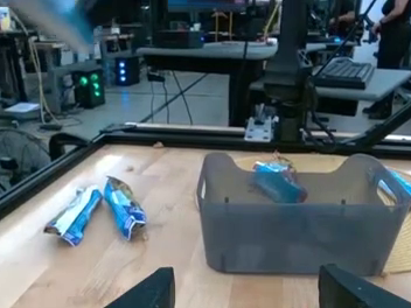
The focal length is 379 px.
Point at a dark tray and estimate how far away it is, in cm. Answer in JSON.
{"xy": [301, 225], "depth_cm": 34.7}
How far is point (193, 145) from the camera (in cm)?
75.7
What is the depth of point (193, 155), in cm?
71.1
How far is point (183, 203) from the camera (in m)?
0.529
